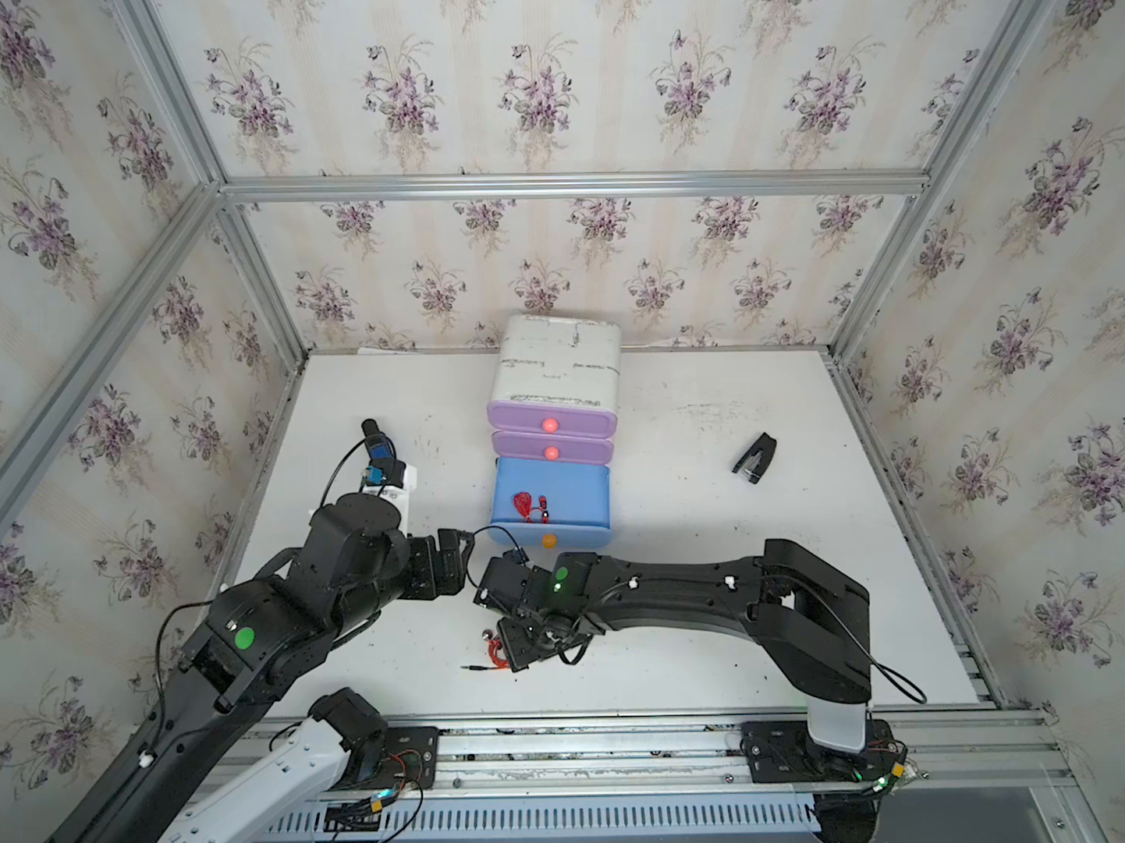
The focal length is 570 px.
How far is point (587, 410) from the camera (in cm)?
84.6
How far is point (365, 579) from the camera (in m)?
0.49
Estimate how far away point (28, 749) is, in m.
0.63
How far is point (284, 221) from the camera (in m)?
1.03
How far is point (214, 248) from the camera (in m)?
0.99
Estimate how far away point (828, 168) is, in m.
0.98
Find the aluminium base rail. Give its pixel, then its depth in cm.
(972, 754), 76.5 cm
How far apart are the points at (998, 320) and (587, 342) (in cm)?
62.0
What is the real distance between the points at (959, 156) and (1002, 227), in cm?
14.8
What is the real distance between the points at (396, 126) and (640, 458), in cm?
70.1
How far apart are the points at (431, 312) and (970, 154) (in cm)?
98.3
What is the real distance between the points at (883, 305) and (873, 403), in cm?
20.1
